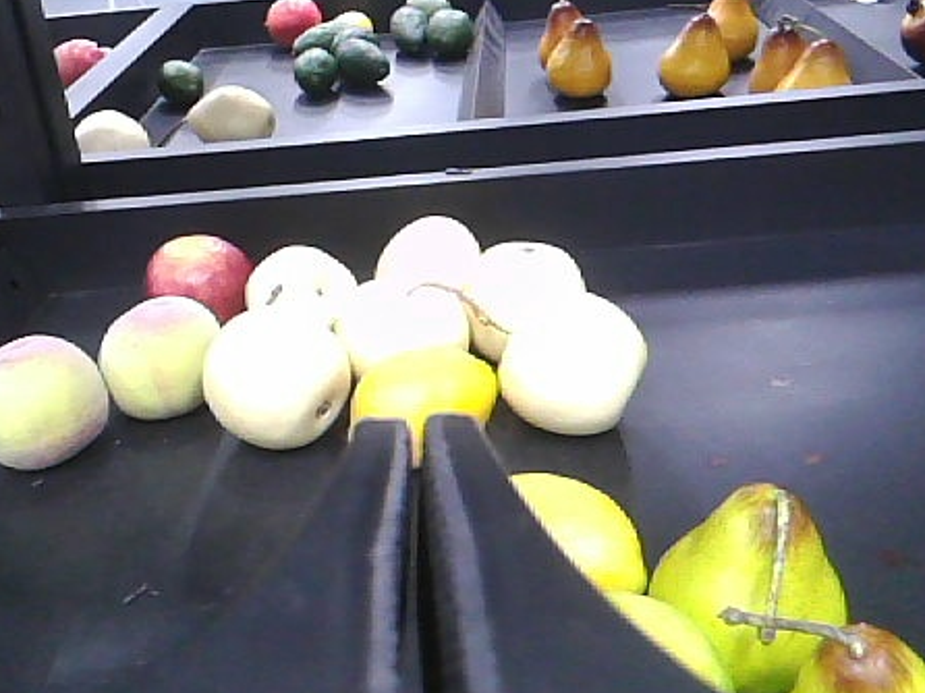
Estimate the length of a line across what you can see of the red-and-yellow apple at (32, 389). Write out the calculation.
Actual size ≈ 7.8 cm
Opposite edges: (13, 340), (61, 462)
Size in the image = √((61 − 13)² + (462 − 340)²) = 131 px
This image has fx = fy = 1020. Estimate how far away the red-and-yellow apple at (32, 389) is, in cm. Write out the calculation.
Distance from the camera = focal length × actual size / size in the image = 1020 × 7.8 / 131 = 60.7 cm
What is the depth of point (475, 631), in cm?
7.5
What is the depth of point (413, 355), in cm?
57.9
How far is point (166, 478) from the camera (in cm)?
59.5
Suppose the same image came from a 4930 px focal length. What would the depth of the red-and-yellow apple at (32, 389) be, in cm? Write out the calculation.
Distance from the camera = focal length × actual size / size in the image = 4930 × 7.8 / 131 = 293.5 cm
